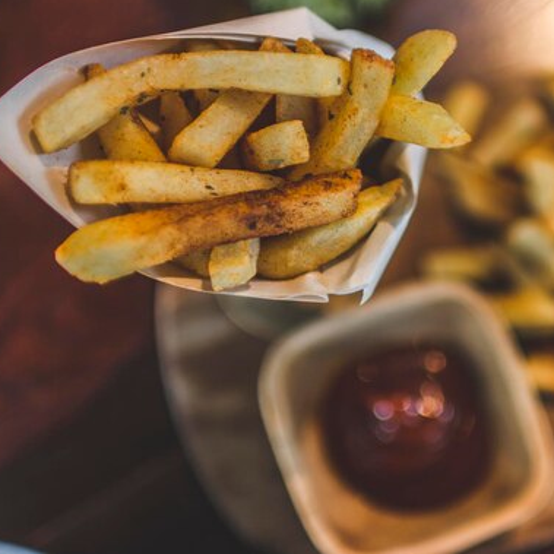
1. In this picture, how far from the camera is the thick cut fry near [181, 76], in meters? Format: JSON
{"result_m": 0.306}
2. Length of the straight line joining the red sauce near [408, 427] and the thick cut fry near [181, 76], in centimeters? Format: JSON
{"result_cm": 16.1}
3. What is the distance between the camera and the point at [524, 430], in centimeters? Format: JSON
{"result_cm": 40.2}
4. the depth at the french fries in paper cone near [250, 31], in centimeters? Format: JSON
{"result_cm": 32.9}
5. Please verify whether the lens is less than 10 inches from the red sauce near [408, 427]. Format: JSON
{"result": false}
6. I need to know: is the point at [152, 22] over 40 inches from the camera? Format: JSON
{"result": false}
